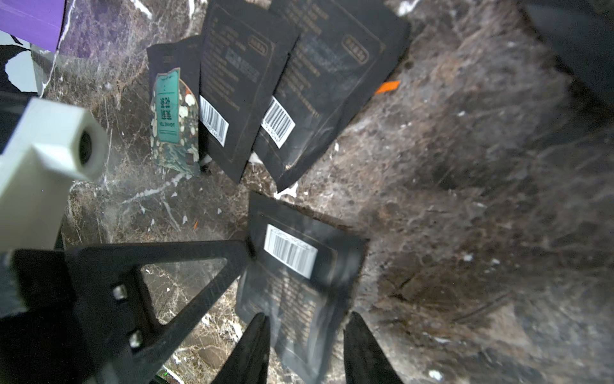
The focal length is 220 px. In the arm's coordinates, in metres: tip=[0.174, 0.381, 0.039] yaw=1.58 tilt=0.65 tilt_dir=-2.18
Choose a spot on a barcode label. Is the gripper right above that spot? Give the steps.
Barcode label: pixel (286, 248)
Spot straight below the gripper: (330, 291)
Gap right in the picture: about -0.029 m
Gap up in the picture: about 0.018 m
Picture right, in the arm's axes = (cos(yaw), sin(yaw)) = (cos(1.58), sin(1.58)) = (-0.009, 1.000)
Picture up, in the arm's axes = (-sin(yaw), cos(yaw)) = (-1.000, -0.009)
Move = gap right * picture right + gap up * picture up = -0.029 * (-0.009, 1.000) + 0.018 * (-1.000, -0.009) = (-0.018, -0.029) m
New position = tip + move = (0.174, 0.381) + (-0.018, -0.029) = (0.156, 0.352) m
Length of the move = sqrt((-0.018)^2 + (-0.029)^2) = 0.034 m
Lined up (within 0.02 m)? 0.034 >= 0.02, so no
